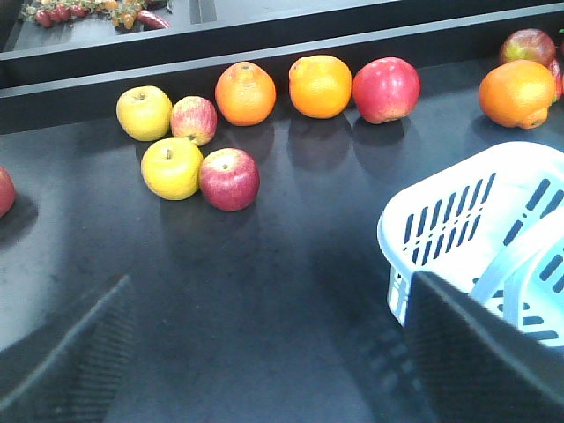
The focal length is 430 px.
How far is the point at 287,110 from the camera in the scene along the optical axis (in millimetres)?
702

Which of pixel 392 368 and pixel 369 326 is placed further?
pixel 369 326

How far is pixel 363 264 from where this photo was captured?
0.51m

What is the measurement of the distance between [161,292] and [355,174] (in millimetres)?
295

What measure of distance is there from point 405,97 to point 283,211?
0.761 ft

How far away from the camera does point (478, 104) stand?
2.218ft

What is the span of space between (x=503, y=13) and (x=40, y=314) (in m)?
0.79

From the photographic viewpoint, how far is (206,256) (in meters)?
0.53

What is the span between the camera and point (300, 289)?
493mm

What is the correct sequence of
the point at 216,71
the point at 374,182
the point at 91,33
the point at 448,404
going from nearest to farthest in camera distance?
1. the point at 448,404
2. the point at 374,182
3. the point at 216,71
4. the point at 91,33

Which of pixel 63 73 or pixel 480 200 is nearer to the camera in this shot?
pixel 480 200

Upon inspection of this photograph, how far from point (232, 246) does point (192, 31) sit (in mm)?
404

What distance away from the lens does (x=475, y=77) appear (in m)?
0.72

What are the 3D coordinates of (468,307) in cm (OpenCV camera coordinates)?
(4.2, 2.4, 9.4)

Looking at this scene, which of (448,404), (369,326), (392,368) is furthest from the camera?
(369,326)

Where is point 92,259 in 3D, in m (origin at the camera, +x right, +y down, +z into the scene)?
(-0.216, 0.078, 0.541)

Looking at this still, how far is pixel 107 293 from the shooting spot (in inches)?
4.06

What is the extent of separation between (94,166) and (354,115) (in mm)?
399

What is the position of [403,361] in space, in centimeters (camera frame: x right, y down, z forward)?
(13.2, 16.3, 43.5)

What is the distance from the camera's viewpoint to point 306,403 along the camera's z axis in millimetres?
417

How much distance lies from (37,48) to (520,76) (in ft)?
2.42

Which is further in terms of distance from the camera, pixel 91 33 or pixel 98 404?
pixel 91 33

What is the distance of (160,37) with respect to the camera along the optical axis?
740 mm
